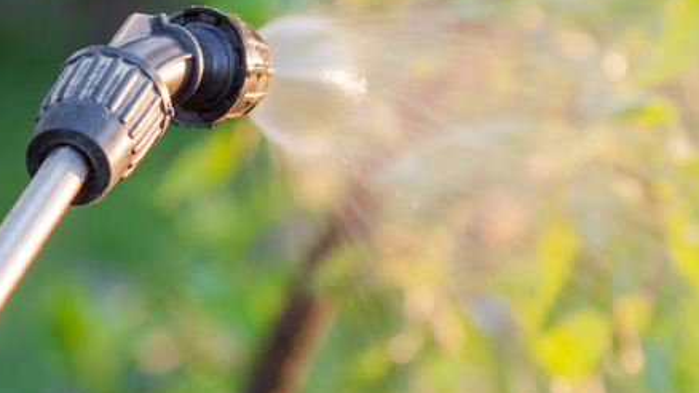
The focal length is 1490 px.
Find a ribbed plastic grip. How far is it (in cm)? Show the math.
Pixel: (102, 115)
Edge pixels: (75, 202), (139, 59)
Span in the image = sqrt((139 - 75)^2 + (202 - 59)^2) = 157 px
Physical span: about 3.3 cm
Distance = focal length * physical span / span in the image = 1490 * 3.3 / 157 = 31.3 cm
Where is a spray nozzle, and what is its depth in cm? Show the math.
Pixel: (149, 91)
Edge pixels: (27, 152), (260, 37)
Span in the image = sqrt((260 - 27)^2 + (152 - 37)^2) = 260 px
Physical span: about 5.6 cm
Distance = focal length * physical span / span in the image = 1490 * 5.6 / 260 = 32.1 cm
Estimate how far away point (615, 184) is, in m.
0.427
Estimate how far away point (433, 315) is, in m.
0.511
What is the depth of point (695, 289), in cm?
40.6
